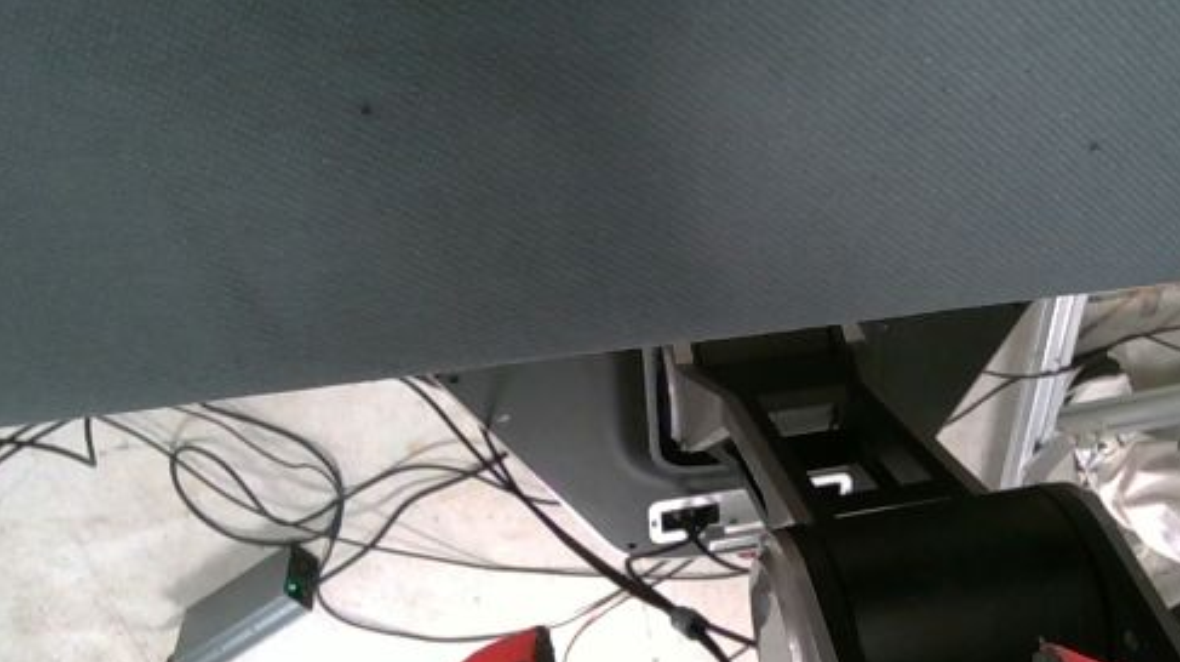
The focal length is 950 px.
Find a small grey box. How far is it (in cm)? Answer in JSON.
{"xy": [243, 617], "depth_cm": 130.9}
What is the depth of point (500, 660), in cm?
8.3
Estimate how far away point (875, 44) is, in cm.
12.8
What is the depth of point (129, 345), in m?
0.130
